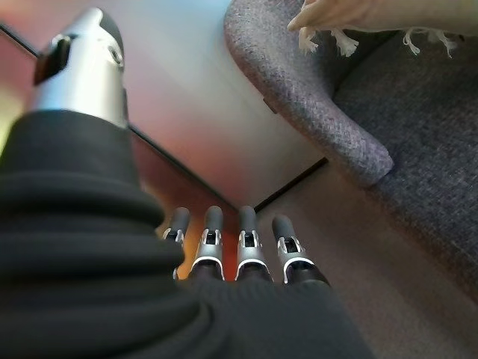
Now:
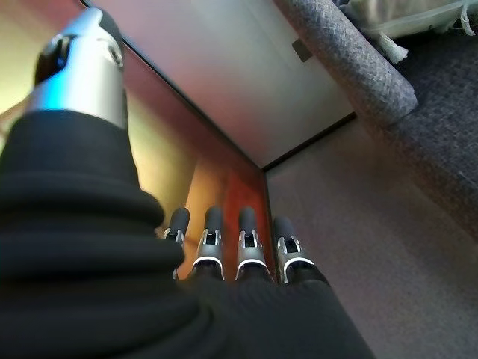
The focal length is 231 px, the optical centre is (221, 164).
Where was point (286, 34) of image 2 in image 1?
[256, 91]
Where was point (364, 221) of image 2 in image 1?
[358, 271]
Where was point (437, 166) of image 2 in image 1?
[428, 232]
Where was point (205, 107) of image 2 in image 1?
[184, 159]
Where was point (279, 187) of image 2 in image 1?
[266, 235]
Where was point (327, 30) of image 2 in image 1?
[298, 104]
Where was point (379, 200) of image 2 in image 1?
[368, 246]
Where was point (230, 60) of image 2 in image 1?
[205, 115]
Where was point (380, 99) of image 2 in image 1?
[358, 164]
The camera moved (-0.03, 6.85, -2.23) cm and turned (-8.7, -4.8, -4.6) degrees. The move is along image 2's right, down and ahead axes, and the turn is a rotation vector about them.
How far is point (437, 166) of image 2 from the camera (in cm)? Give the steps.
In image 1: (428, 232)
Lens distortion: too large to triangulate
Depth by eye ≈ 34.8 cm
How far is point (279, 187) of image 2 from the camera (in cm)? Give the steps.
In image 1: (266, 235)
Lens distortion: small
With the camera's turn undone = (266, 235) rotated by (8.7, 4.8, 4.6) degrees = (280, 203)
Shift in y = 203 − 187 = 16 px
Pixels from centre = 203 − 164 = 39 px
Depth = (focal length × move down − pixels from centre × move ahead) / shift = (231 × 6.85 − 39 × (-2.23)) / 16 = (1582.35 − (-86.97)) / 16 = 1669.32 / 16 = 104.3 cm
